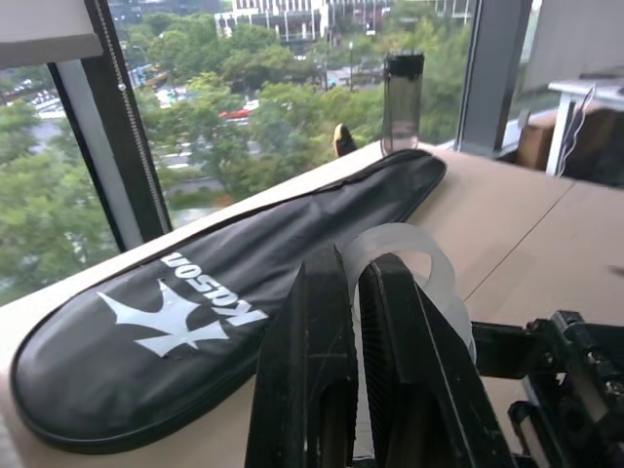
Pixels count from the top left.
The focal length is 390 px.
[request] How far away from the viewer does the spot at x=580, y=422 sit?
(A) 14 centimetres
(B) 30 centimetres
[reply] (A)
[request] Is the spot at x=188, y=242 nearer to the camera than the spot at x=196, y=424, or the other way round?
(A) the spot at x=188, y=242
(B) the spot at x=196, y=424
[reply] (B)
[request] Can you tell me which is farther away, the spot at x=582, y=236 or the spot at x=118, y=342?
(A) the spot at x=118, y=342
(B) the spot at x=582, y=236
[reply] (B)
[request] Please report the distance between the lens and the spot at x=173, y=407.
(A) 27 centimetres
(B) 41 centimetres
(C) 62 centimetres
[reply] (A)
[request] What's the depth to the spot at x=165, y=453?
(A) 13 centimetres
(B) 7 centimetres
(C) 26 centimetres
(D) 3 centimetres
[reply] (C)
[request] Please give distance of the spot at x=582, y=236 from the spot at x=188, y=242.
(A) 28 centimetres
(B) 47 centimetres
[reply] (B)
[request] Distance of the spot at x=173, y=407 relative to the spot at x=165, y=453? Round it.
[reply] 3 centimetres
